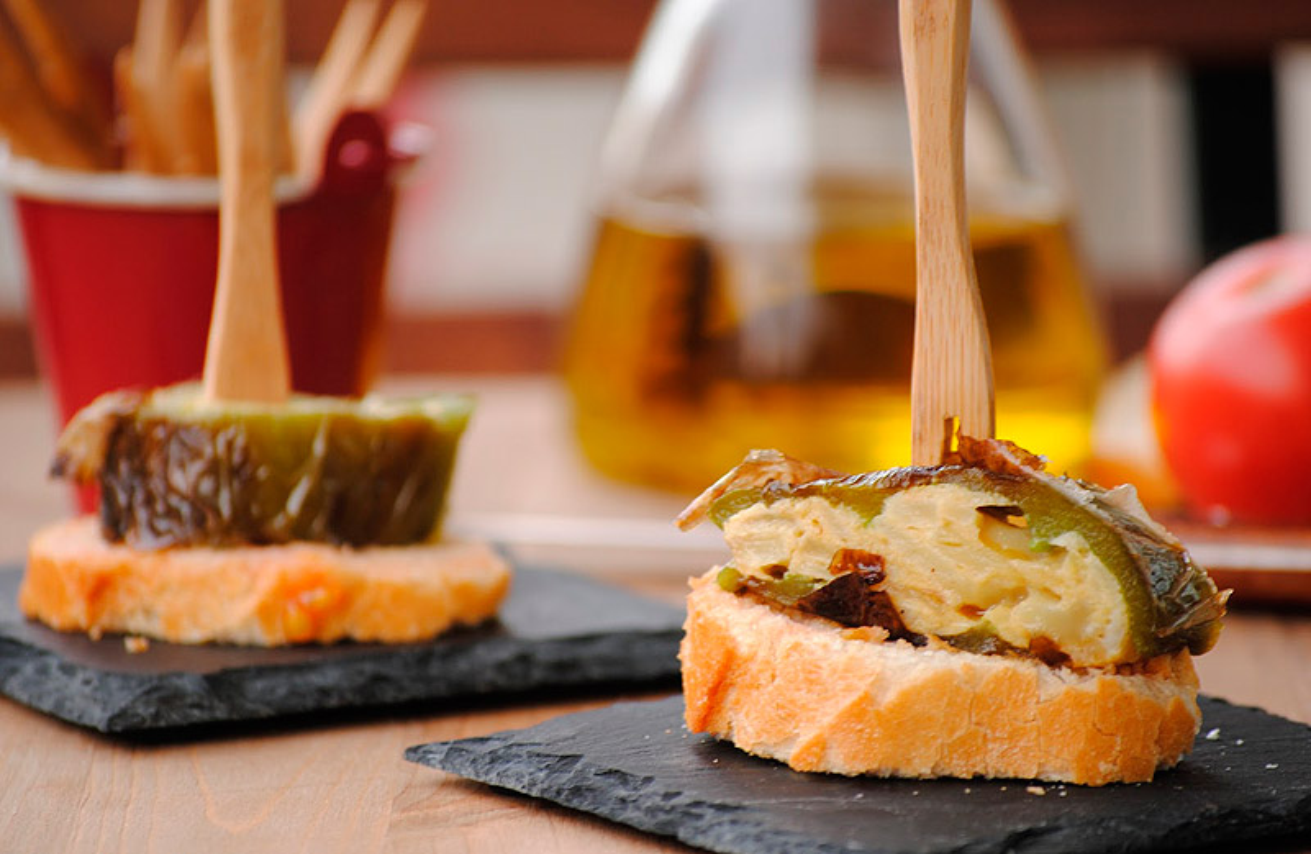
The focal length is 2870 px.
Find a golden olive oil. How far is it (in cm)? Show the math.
Pixel: (812, 336)
Edge pixels: (566, 356), (1097, 327)
Apparent span = sqrt((1097 - 566)**2 + (356 - 327)**2) = 532 px
True span ~ 9.6 cm
Distance = focal length * true span / apparent span = 2870 * 9.6 / 532 = 51.8 cm
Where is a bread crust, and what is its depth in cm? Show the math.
Pixel: (921, 704)
Edge pixels: (685, 669), (1192, 738)
Apparent span = sqrt((1192 - 685)**2 + (738 - 669)**2) = 512 px
True span ~ 6.0 cm
Distance = focal length * true span / apparent span = 2870 * 6.0 / 512 = 33.6 cm
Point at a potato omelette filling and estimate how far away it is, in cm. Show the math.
Pixel: (964, 554)
Edge pixels: (689, 510), (1224, 599)
Apparent span = sqrt((1224 - 689)**2 + (599 - 510)**2) = 542 px
True span ~ 6.4 cm
Distance = focal length * true span / apparent span = 2870 * 6.4 / 542 = 33.9 cm
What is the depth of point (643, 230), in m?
0.53
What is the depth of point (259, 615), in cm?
39.6
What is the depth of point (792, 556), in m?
0.35
